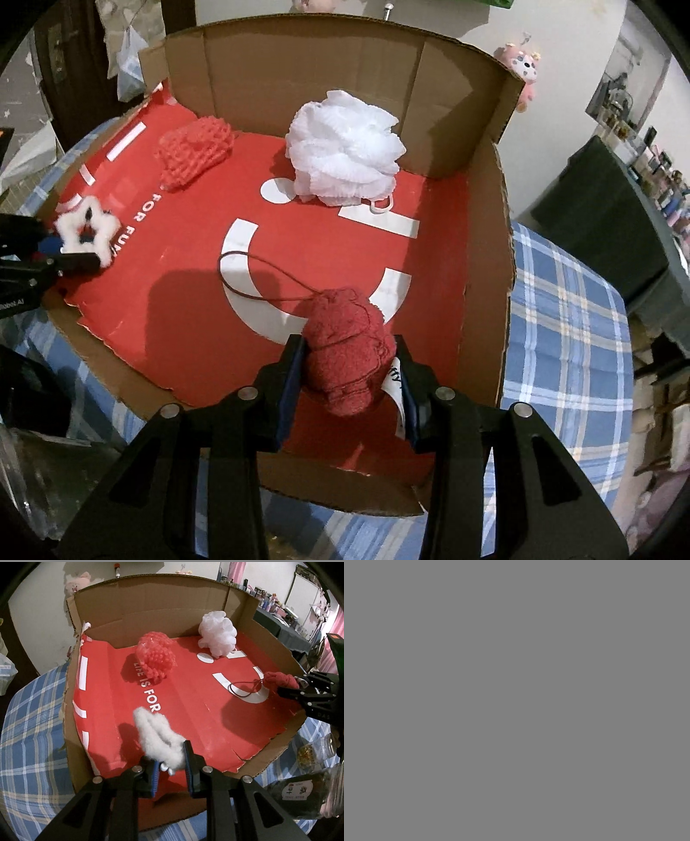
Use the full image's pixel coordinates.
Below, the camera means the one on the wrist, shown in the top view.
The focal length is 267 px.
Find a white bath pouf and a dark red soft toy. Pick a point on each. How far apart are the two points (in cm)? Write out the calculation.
White bath pouf: pixel (345, 146), depth ≈ 16.8 cm
Dark red soft toy: pixel (345, 354), depth ≈ 9.9 cm
Gap in the image plane ≈ 11.8 cm
Depth gap = 16.8 - 9.9 = 6.9 cm
Distance = sqrt(gap in the image plane^2 + depth gap^2) = sqrt(11.8^2 + 6.9^2) = 13.7 cm
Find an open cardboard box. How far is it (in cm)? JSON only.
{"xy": [302, 51], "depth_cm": 16.7}
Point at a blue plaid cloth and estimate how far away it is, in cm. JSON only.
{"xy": [561, 323], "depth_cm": 17.8}
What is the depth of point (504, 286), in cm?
10.3
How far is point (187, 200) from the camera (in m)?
0.20
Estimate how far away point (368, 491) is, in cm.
9.4
